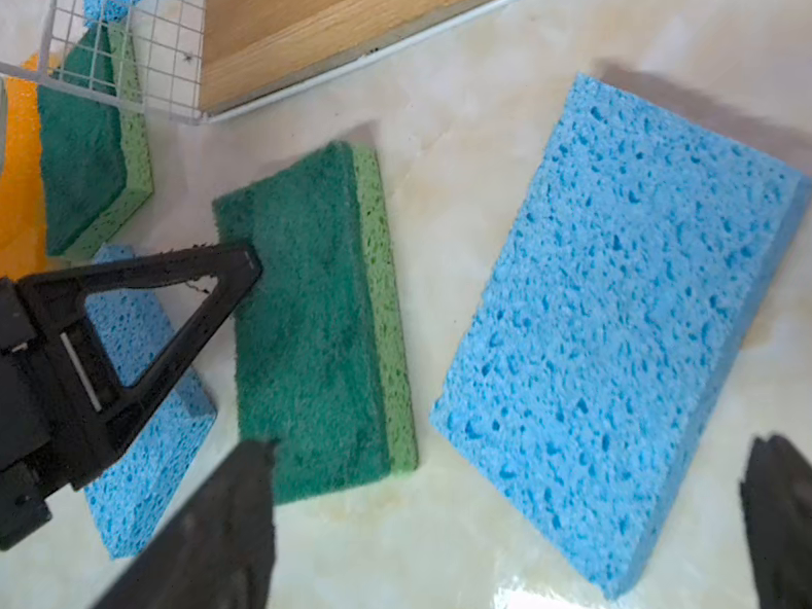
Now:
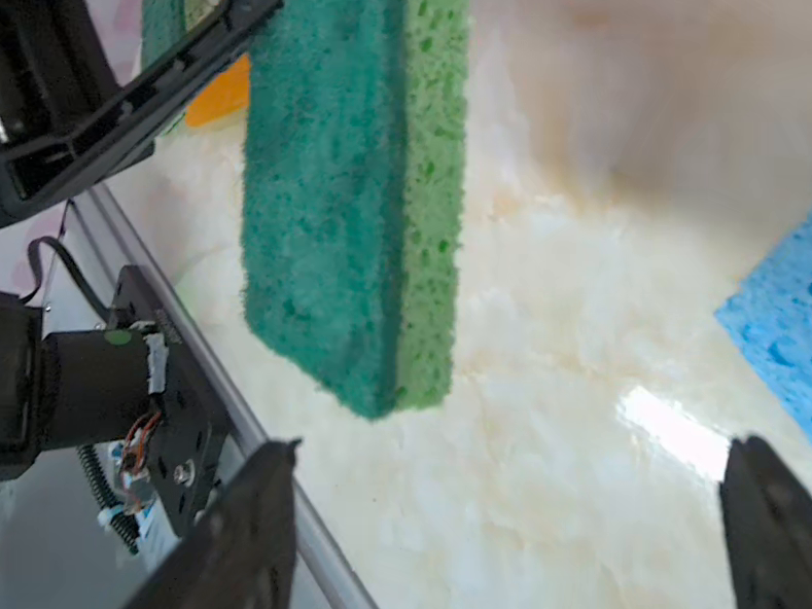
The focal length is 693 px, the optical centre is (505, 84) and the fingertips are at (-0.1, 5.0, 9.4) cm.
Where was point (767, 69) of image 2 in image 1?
[443, 215]
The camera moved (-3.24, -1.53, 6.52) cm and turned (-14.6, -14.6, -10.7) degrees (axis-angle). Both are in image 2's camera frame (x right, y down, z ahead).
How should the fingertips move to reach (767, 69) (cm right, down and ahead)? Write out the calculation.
Match in image 1: (443, 215)
Lens distortion: small
Corrected for the turn = (443, 215) rotated by (14.6, 14.6, 10.7) degrees = (614, 40)
Disparity in x = 614 - 767 = -153 px
Pixels from centre = 614 - 505 = 109 px
Depth = (focal length * move right - pixels from centre * move ahead) / disparity = (693 * (-3.24) - 109 * 6.52) / (-153) = (-2245.32 - 710.68) / (-153) = -2956 / (-153) = 19.3 cm
Right of the camera = (x - centre x) * depth / focal length = (767 - 505) * 19.3 / 693 = 7.3 cm
Down from the camera = (y - centre y) * depth / focal length = (69 - 84) * 19.3 / 693 = -0.4 cm
From the fingertips = (right, down, depth) - fingertips = (7.3, -0.4, 19.3) - (-0.1, 5.0, 9.4) = (7.4, -5.4, 9.9) cm
Would the fingertips close on that exact spot? no
